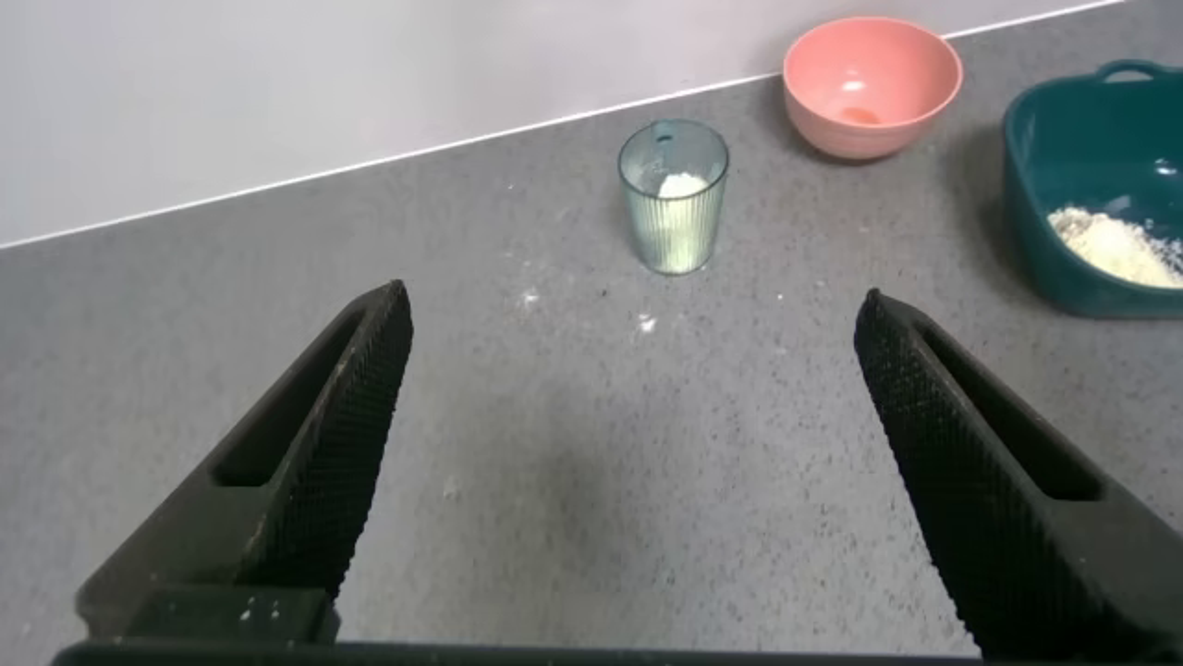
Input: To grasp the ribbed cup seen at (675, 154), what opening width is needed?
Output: 7.1 centimetres
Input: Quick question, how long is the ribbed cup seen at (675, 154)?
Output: 12.6 centimetres
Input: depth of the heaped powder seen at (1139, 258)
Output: 43.3 centimetres
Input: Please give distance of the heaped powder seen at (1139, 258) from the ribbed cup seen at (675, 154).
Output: 34.8 centimetres
